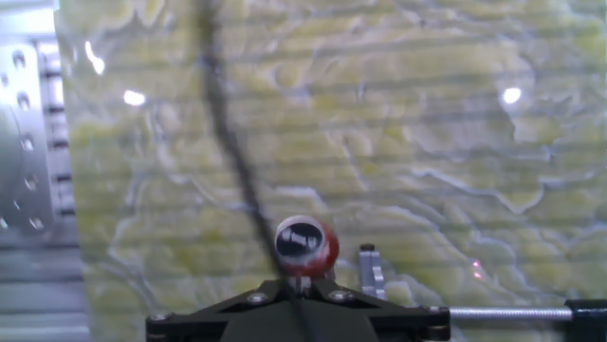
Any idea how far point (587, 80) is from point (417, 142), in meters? Approximately 0.186m
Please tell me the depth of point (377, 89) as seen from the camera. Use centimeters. Approximately 47.4cm
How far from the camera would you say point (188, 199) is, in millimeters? Approximately 505mm
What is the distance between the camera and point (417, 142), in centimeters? Approximately 47.5cm
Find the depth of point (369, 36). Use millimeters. Approximately 469mm
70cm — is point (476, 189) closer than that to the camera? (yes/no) Yes
